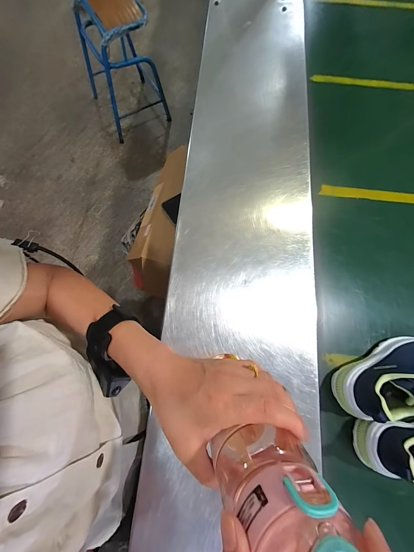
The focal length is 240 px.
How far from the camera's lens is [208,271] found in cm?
44.7

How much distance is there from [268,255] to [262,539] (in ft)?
1.230

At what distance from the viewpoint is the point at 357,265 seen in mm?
507

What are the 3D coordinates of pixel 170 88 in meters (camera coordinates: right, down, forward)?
(-0.225, -1.133, 1.318)

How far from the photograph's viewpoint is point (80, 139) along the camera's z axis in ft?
3.954

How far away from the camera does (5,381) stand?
178 mm

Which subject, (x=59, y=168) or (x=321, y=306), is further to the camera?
(x=59, y=168)

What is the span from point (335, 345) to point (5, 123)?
186.1 cm

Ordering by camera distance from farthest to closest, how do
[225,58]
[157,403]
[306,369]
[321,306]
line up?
1. [225,58]
2. [321,306]
3. [306,369]
4. [157,403]

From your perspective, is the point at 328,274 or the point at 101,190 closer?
the point at 328,274

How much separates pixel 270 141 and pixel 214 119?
5.34 inches

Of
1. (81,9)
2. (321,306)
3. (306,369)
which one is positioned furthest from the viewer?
(81,9)

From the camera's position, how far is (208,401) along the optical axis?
0.683 ft

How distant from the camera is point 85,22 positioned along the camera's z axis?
907 mm

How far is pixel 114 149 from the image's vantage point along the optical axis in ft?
3.968

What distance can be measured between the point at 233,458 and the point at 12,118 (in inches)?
72.28

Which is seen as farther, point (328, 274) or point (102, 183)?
point (102, 183)

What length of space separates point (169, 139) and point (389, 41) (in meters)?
0.964

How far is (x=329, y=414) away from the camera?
43.5 centimetres

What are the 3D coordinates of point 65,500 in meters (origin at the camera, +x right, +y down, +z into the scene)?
(-0.132, 0.204, 0.225)

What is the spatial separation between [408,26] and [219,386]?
118.0 centimetres

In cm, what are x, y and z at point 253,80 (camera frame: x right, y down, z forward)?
(11.1, -48.6, 55.7)

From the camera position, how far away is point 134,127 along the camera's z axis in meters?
1.270
